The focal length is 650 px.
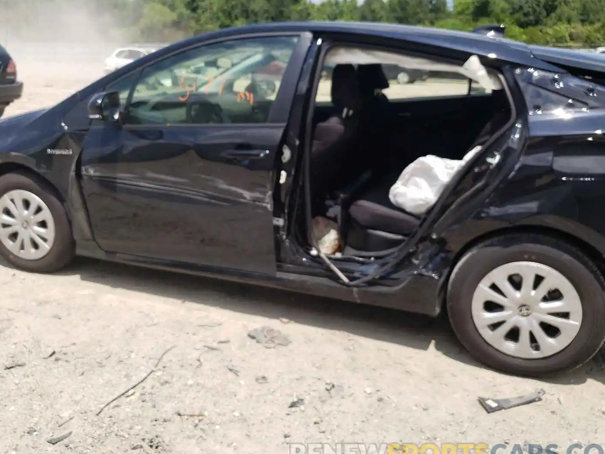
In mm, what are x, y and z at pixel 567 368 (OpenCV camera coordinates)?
(1310, 700, 3214)

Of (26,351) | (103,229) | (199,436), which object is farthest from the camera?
(103,229)

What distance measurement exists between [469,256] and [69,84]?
2148 cm

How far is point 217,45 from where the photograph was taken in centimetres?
378

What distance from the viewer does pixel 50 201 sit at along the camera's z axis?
4181mm

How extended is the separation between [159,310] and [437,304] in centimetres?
167

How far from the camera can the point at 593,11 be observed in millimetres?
63338

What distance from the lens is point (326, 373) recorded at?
3.31m

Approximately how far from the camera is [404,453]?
274 cm

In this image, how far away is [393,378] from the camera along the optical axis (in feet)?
10.8

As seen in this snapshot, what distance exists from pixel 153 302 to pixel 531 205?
2.33 metres

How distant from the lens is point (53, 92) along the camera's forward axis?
60.6 ft

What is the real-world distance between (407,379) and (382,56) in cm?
171

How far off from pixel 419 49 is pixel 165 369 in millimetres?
2115

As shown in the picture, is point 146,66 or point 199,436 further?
point 146,66

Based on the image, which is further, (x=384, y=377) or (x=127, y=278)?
(x=127, y=278)

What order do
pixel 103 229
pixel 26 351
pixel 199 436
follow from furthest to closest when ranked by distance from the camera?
pixel 103 229 → pixel 26 351 → pixel 199 436

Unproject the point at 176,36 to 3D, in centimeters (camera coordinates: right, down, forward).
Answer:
(-1117, -1697, 5746)

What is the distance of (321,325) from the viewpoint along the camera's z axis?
12.6 feet

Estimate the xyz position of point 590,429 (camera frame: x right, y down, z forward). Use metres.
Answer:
(1.28, 0.91, 2.90)

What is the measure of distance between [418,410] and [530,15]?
64671mm

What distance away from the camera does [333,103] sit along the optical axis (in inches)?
161

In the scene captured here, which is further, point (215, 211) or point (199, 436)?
point (215, 211)
